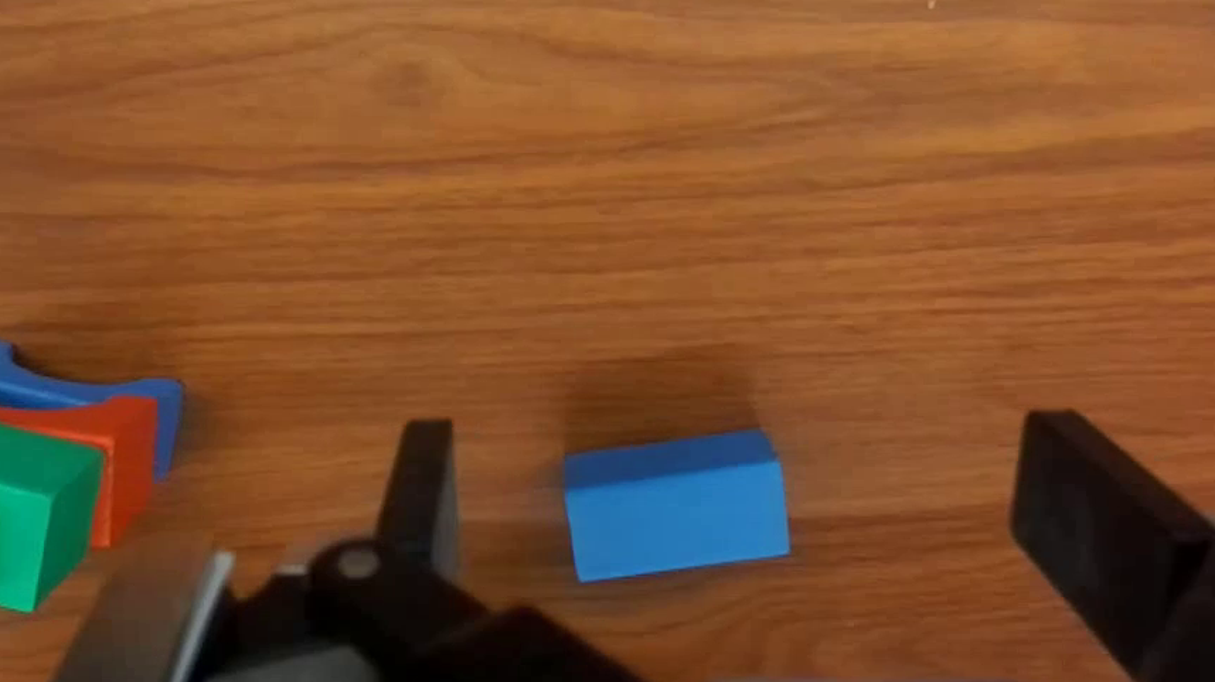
To drag a cursor across this photo from the green block at (33, 473) to the blue block at (674, 504), which way would you move the mouse, right or left?
right

Which way should the gripper drift, left or right, to steer clear of the green block at (33, 473)?
right

